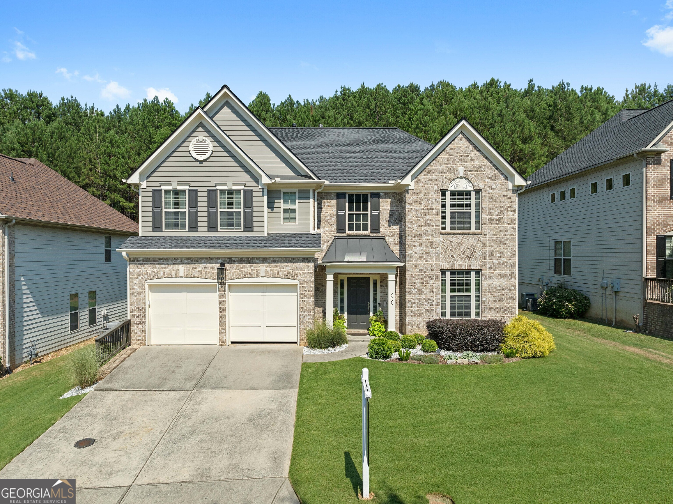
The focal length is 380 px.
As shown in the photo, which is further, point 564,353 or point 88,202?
point 88,202

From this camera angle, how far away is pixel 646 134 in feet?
58.8

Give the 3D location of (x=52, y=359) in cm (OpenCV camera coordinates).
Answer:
(-1171, 441, 1555)

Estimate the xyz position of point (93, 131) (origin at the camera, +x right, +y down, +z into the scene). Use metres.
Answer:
(-23.07, -11.45, 35.84)

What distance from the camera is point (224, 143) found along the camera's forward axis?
52.2 ft

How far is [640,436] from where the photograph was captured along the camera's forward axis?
301 inches

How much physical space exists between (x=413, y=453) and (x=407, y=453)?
0.13 m

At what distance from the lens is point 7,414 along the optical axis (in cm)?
1033

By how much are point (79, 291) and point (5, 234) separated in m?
4.96

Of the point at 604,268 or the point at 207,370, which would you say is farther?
the point at 604,268

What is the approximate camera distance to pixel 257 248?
1486 centimetres

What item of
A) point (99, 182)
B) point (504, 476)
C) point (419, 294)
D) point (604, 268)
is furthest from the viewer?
point (99, 182)

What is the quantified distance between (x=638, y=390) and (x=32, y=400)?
17082 mm

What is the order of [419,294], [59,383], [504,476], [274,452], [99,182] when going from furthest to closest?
[99,182], [419,294], [59,383], [274,452], [504,476]

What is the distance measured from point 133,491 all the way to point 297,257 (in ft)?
31.4

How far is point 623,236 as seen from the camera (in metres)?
18.1

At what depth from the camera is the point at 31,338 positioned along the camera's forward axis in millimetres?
15289

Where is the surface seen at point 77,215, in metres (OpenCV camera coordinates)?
(-12.81, -1.81, 18.70)

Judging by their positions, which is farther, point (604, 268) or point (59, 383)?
point (604, 268)

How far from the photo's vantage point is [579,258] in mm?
21375

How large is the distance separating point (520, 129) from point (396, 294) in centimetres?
2334

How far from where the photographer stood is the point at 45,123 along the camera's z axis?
38.6 metres

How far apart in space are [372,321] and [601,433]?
9715mm
